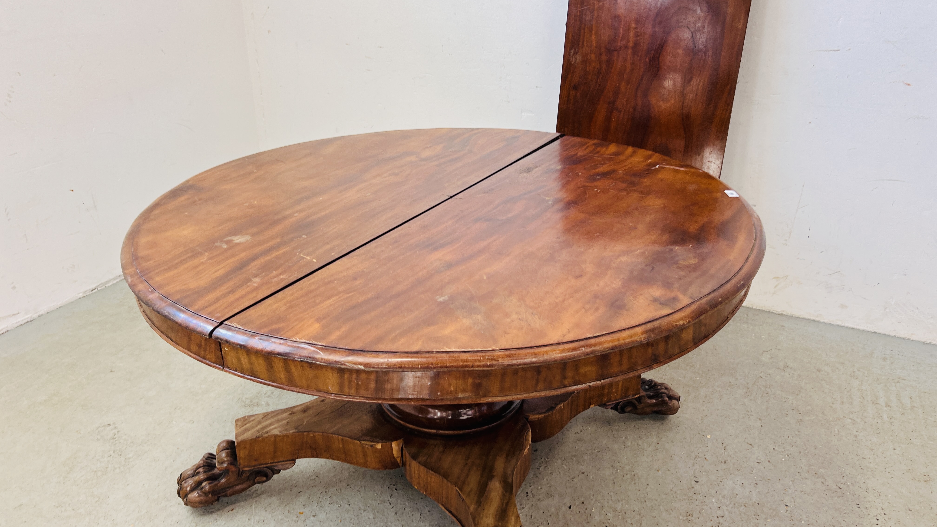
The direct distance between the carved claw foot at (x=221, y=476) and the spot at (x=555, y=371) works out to 94 cm.
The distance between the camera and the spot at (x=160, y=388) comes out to 208 cm.
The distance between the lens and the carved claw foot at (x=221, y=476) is 168 cm.
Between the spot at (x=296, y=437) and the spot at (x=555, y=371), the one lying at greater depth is the spot at (x=296, y=437).
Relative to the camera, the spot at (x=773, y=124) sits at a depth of 227 cm.
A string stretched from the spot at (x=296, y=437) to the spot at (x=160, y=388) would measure 65 cm.
